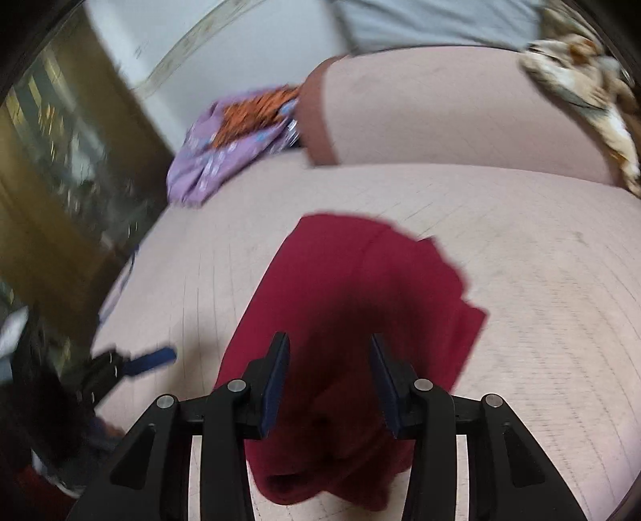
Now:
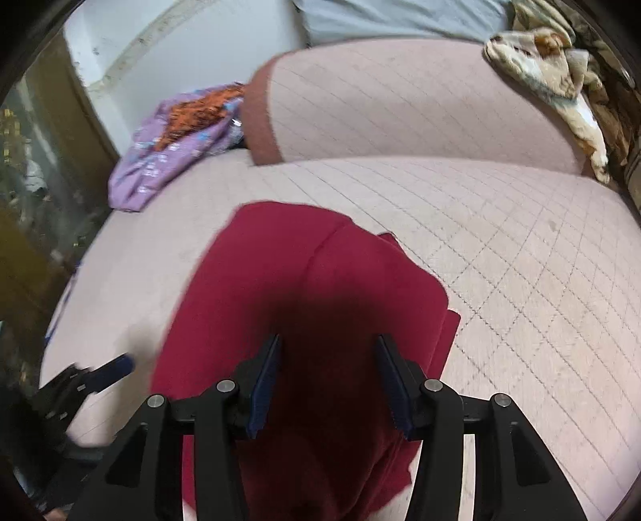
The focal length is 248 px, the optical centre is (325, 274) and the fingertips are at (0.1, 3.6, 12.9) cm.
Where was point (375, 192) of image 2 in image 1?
[424, 198]
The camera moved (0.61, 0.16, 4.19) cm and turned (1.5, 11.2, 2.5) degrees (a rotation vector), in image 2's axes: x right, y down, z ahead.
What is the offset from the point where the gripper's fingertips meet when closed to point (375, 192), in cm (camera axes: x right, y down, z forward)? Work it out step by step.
In image 1: (424, 198)
Lens distortion: too large to triangulate
Depth by eye ≈ 29.6 cm
Right of the camera ≈ 6.4 cm
Down from the camera ≈ -10.2 cm
Offset = (right, down, depth) - fingertips = (6.4, -10.2, 29.6) - (0.1, 3.6, 12.9) = (6.3, -13.8, 16.7) cm
Between the fingers? no
